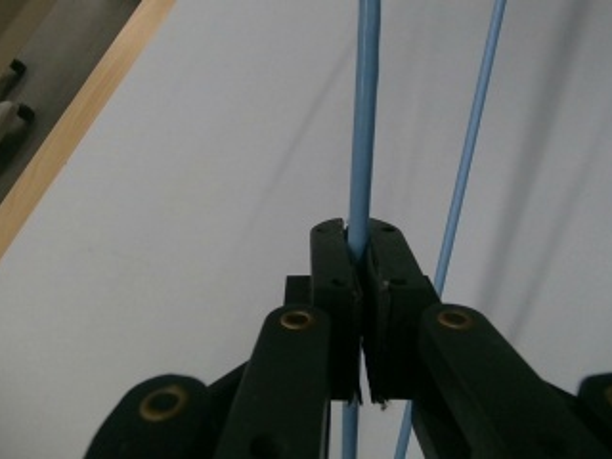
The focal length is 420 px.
1. Which one is more distant from the lens: the surface at (398, 284) or the surface at (417, 69)?
The surface at (417, 69).
2. Let me check the distance from the surface at (570, 41) to the surface at (398, 284).
~23.2 centimeters.
3. How far off is the surface at (415, 35) from whoever took this picture?
~27.8 centimeters.
4. Depth reading at the surface at (37, 308)?
~32.8 centimeters.
5. Looking at this photo, what's the depth of the surface at (570, 41)?
~23.2 centimeters.
6. Could you work out the distance between the surface at (415, 35) and the surface at (461, 398)?
~27.4 centimeters.
